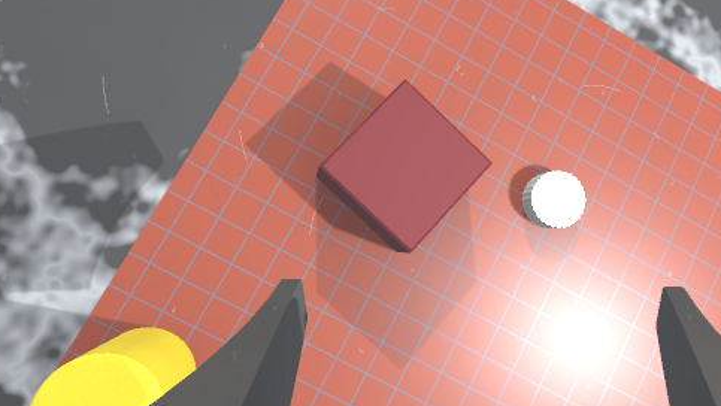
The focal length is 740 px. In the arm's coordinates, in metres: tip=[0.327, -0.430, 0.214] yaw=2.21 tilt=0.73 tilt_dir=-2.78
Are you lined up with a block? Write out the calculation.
Block: pixel (403, 169)
Where the gripper would land if lowered vertically: (383, 268)
Offset right in the picture ≈ 0.001 m
Offset up in the picture ≈ 0.040 m
Picture right, in the arm's axes = (cos(yaw), sin(yaw)) = (cos(2.21), sin(2.21)) = (-0.597, 0.803)
Picture up, in the arm's axes = (-sin(yaw), cos(yaw)) = (-0.803, -0.597)
Move = offset right × picture right + offset up × picture up = 0.001 × (-0.597, 0.803) + 0.040 × (-0.803, -0.597) = (-0.033, -0.023) m
Goal = tip + move = (0.327, -0.430) + (-0.033, -0.023) = (0.294, -0.453) m
Length of the move = √((-0.033)² + (-0.023)²) = 0.040 m
Lined up (within 0.02 m)? 0.040 ≥ 0.02, so no
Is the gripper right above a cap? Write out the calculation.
Cap: pixel (554, 200)
Where the gripper would land if lowered vertically: (383, 268)
Offset right in the picture ≈ 0.075 m
Offset up in the picture ≈ 0.032 m
Picture right, in the arm's axes = (cos(yaw), sin(yaw)) = (cos(2.21), sin(2.21)) = (-0.597, 0.803)
Picture up, in the arm's axes = (-sin(yaw), cos(yaw)) = (-0.803, -0.597)
Move = offset right × picture right + offset up × picture up = 0.075 × (-0.597, 0.803) + 0.032 × (-0.803, -0.597) = (-0.070, 0.041) m
Goal = tip + move = (0.327, -0.430) + (-0.070, 0.041) = (0.257, -0.389) m
Length of the move = √((-0.070)² + 0.041²) = 0.081 m
Lined up (within 0.02 m)? 0.081 ≥ 0.02, so no
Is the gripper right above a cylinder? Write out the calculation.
Cylinder: pixel (103, 391)
Where the gripper would land if lowered vertically: (383, 268)
Offset right in the picture ≈ -0.094 m
Offset up in the picture ≈ -0.036 m
Picture right, in the arm's axes = (cos(yaw), sin(yaw)) = (cos(2.21), sin(2.21)) = (-0.597, 0.803)
Picture up, in the arm's axes = (-sin(yaw), cos(yaw)) = (-0.803, -0.597)
Move = offset right × picture right + offset up × picture up = -0.094 × (-0.597, 0.803) + (-0.036) × (-0.803, -0.597) = (0.085, -0.054) m
Goal = tip + move = (0.327, -0.430) + (0.085, -0.054) = (0.412, -0.484) m
Length of the move = √(0.085² + (-0.054)²) = 0.101 m
Lined up (within 0.02 m)? 0.101 ≥ 0.02, so no
